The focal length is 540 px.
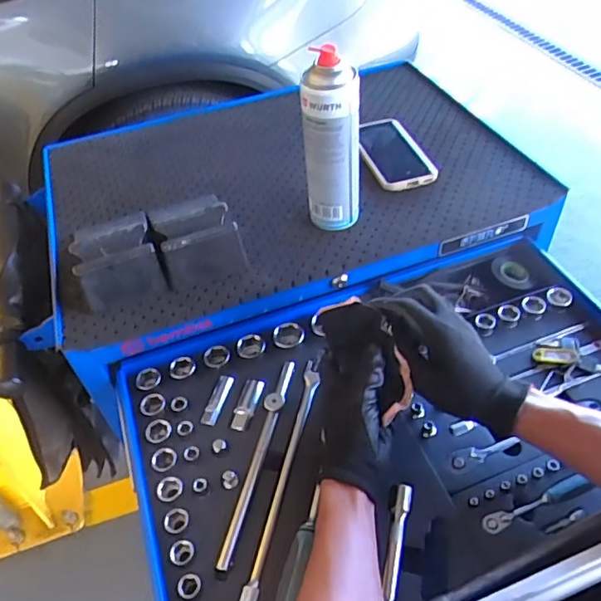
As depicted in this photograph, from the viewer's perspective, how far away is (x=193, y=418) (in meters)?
0.623

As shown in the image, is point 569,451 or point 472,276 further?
point 472,276

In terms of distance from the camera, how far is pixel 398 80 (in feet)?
3.131

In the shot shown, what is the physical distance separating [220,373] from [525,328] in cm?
38.3

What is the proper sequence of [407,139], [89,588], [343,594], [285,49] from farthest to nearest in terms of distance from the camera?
1. [285,49]
2. [89,588]
3. [407,139]
4. [343,594]

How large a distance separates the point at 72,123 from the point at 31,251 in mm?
960

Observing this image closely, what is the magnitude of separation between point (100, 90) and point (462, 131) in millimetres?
1009

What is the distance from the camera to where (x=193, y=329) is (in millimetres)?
648

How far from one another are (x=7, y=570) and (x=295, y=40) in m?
1.969

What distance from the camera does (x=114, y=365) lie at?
2.159 ft

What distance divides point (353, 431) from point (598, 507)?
0.794 feet

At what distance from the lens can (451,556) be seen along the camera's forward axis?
0.508m

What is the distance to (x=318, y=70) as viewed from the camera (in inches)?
22.25

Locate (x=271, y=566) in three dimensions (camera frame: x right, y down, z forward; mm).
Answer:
(-28, 252, 514)

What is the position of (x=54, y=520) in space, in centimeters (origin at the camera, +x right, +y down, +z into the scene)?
(-63.5, 56.6, 140.2)

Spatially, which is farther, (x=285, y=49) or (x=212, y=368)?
(x=285, y=49)

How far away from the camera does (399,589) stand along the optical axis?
49.1 centimetres

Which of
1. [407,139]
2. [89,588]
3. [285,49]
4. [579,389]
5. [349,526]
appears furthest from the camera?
[285,49]

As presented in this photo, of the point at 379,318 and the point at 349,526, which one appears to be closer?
the point at 349,526

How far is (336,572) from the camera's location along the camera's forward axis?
43.0 centimetres

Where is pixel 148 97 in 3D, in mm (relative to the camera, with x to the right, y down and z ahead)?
(-402, -536, 1434)

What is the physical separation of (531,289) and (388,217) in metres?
0.210

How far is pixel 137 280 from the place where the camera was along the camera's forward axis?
62.8cm
